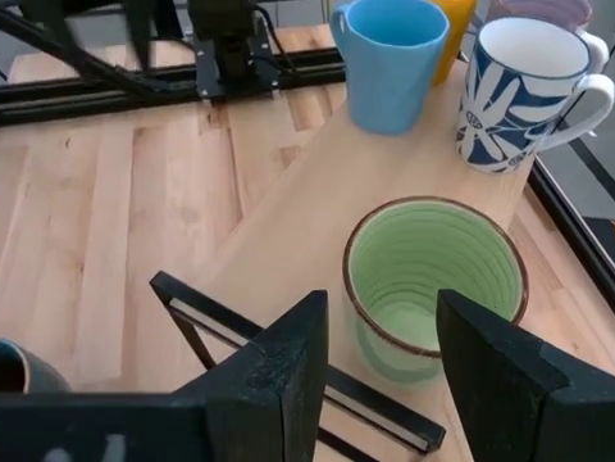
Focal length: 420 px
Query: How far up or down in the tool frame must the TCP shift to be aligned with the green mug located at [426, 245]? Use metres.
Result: It's 0.035m down.
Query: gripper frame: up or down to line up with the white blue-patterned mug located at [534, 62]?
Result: Move the gripper up.
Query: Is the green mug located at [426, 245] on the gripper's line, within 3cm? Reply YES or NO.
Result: NO
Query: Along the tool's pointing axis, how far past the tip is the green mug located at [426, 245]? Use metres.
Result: 0.126m more.
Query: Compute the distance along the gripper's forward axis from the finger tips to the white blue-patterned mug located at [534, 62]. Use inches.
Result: Around 9.2in to go.
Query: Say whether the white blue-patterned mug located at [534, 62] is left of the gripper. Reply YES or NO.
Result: NO
